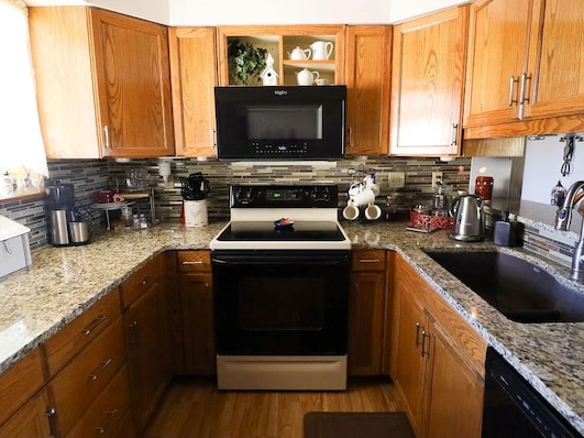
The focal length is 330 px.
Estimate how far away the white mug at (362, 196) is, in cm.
205.3
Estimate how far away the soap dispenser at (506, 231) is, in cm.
157.6
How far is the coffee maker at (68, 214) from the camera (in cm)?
167.9
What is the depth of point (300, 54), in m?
1.868
